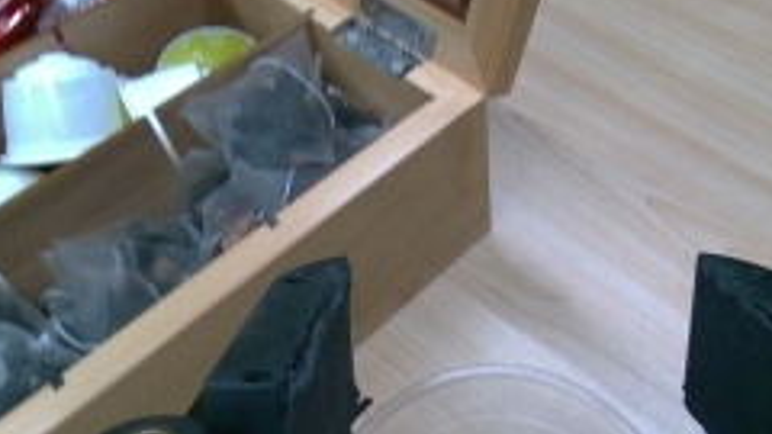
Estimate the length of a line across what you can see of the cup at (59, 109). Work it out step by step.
Real size ≈ 3.9 cm
Edge pixels: (4, 109), (120, 109)
Apparent size = 120 − 4 = 116 px
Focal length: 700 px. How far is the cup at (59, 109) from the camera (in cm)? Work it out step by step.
Distance = focal length × real size / apparent size = 700 × 3.9 / 116 = 23.5 cm
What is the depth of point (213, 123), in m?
0.237
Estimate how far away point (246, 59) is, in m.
0.246
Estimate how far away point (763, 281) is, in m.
0.090
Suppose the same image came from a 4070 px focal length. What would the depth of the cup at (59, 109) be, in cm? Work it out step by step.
Distance = focal length × real size / apparent size = 4070 × 3.9 / 116 = 136.8 cm
